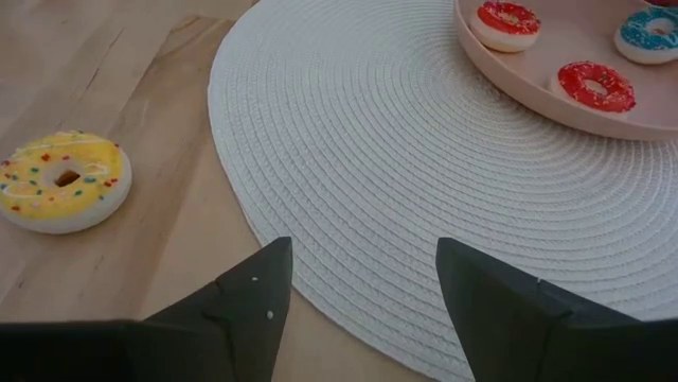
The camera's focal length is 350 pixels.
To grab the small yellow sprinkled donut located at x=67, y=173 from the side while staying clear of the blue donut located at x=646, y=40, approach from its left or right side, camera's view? Left
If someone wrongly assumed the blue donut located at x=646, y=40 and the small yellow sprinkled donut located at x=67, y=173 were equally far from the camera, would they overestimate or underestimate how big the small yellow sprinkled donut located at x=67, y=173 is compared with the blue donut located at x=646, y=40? Overestimate
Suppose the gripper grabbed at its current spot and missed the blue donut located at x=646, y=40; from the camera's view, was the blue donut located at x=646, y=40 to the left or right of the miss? Right
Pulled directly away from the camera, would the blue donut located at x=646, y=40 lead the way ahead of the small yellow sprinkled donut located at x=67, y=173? Yes
